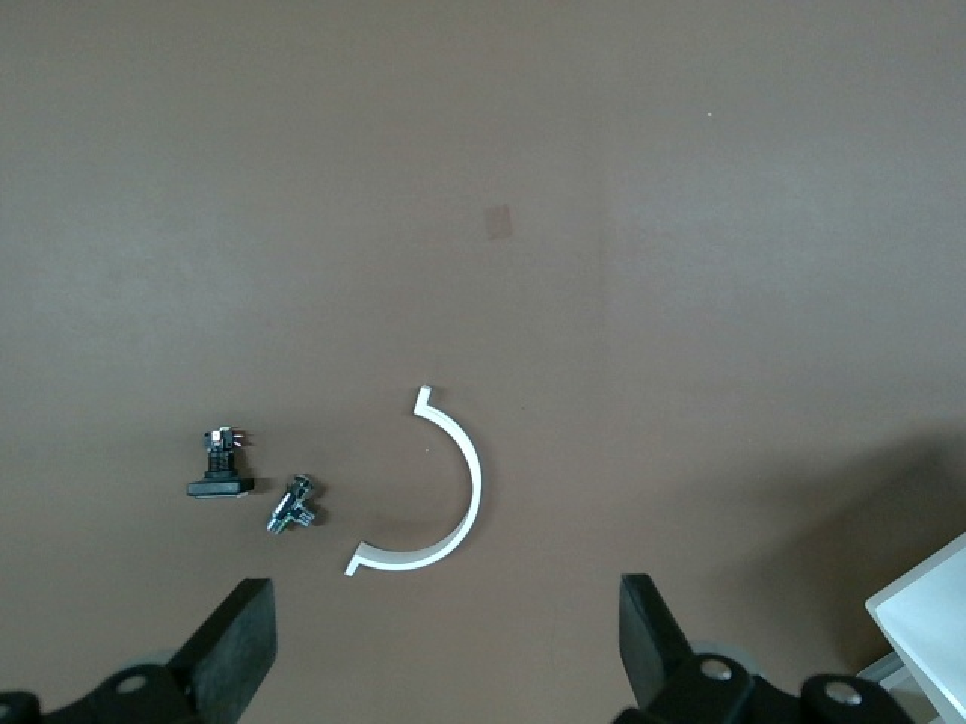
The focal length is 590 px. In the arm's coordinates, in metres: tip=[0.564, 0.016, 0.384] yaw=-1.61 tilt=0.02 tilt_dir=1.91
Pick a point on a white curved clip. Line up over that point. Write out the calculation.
White curved clip: at (370, 557)
Where the gripper would land: (486, 394)
Error right in the picture ≈ -0.113 m
Error up in the picture ≈ -0.155 m
Picture right, in the arm's axes = (cos(yaw), sin(yaw)) = (cos(-1.61), sin(-1.61)) = (-0.039, -0.999)
Picture up, in the arm's axes = (-sin(yaw), cos(yaw)) = (0.999, -0.039)
Move = error right × picture right + error up × picture up = -0.113 × (-0.039, -0.999) + (-0.155) × (0.999, -0.039) = (-0.150, 0.119) m
New position = tip + move = (0.564, 0.016) + (-0.150, 0.119) = (0.414, 0.135) m
Distance to move = √((-0.150)² + 0.119²) = 0.191 m
Lined up before moving (within 0.02 m)? 0.191 ≥ 0.02, so no
